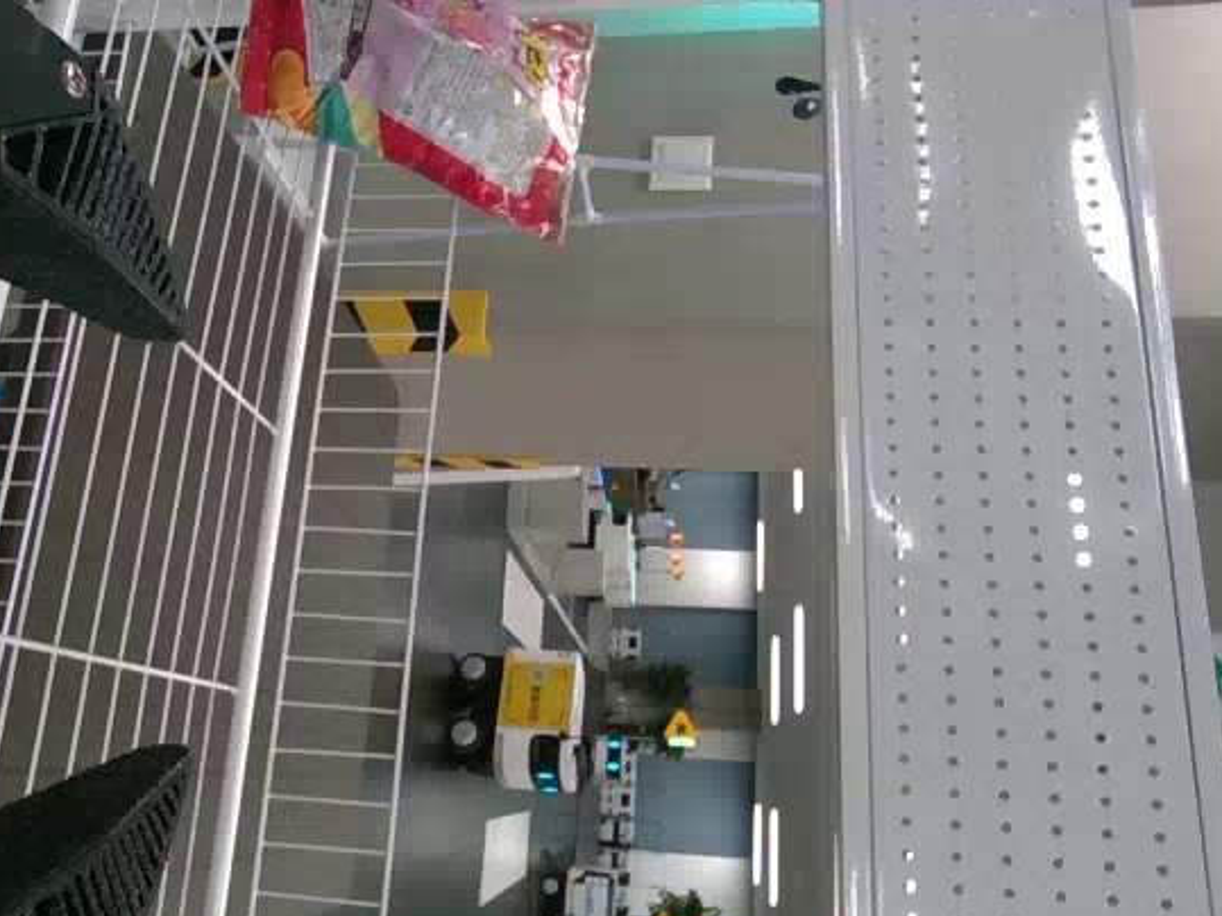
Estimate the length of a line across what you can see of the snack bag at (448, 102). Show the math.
Actual size ~ 21.6 cm
Opposite edges: (245, 52), (578, 134)
Size in pixels = sqrt((578 - 245)**2 + (134 - 52)**2) = 343 px
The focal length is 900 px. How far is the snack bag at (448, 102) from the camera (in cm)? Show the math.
Distance = focal length * actual size / size in pixels = 900 * 21.6 / 343 = 56.7 cm
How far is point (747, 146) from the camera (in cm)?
174.0
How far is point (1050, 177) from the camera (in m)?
0.552
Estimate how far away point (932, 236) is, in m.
0.549
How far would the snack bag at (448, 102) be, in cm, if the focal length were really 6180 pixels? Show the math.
Distance = focal length * actual size / size in pixels = 6180 * 21.6 / 343 = 389.2 cm
